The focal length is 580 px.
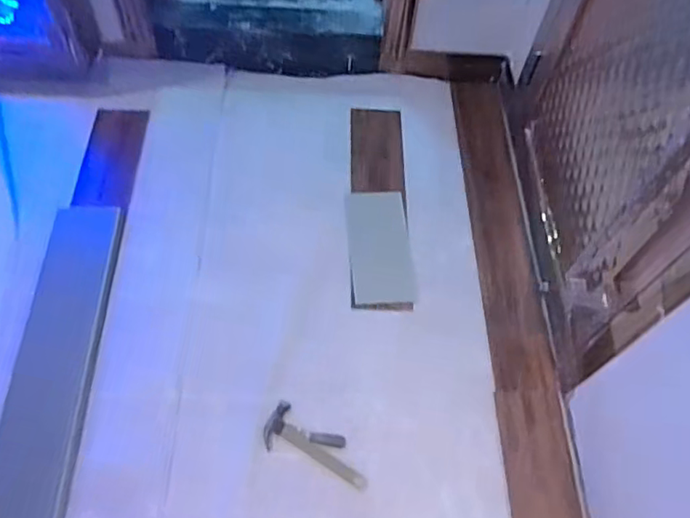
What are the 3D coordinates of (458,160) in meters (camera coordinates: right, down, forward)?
(0.360, -0.312, 1.826)

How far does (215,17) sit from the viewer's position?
5.968 feet

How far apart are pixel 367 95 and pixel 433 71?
0.24 meters

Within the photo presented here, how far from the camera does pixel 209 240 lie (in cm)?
176.9

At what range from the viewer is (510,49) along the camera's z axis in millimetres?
1858

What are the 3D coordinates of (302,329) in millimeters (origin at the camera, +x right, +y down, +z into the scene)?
(-115, 194, 1576)

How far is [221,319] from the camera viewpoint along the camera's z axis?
159.9 cm

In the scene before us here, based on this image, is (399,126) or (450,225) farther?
(399,126)

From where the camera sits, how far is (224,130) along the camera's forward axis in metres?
1.96

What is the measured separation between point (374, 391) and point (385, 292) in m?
0.31

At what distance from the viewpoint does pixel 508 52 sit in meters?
1.86

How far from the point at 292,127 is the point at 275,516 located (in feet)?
4.13

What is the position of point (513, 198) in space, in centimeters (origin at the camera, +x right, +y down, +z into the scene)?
(52.1, -18.8, 178.0)

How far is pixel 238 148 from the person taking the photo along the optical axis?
1.99 metres

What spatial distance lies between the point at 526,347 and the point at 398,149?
0.74m

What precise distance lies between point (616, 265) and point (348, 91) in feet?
3.64

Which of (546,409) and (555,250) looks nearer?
(546,409)

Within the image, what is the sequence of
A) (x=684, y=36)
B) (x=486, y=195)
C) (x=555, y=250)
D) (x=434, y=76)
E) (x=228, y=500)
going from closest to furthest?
1. (x=684, y=36)
2. (x=228, y=500)
3. (x=555, y=250)
4. (x=486, y=195)
5. (x=434, y=76)

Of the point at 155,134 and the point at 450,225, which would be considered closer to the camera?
the point at 450,225

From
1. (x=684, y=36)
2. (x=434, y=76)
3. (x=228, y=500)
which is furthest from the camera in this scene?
(x=434, y=76)

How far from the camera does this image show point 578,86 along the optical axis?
1494 millimetres

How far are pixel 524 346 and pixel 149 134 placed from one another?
1.35m

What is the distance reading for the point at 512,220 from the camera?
1.75 meters
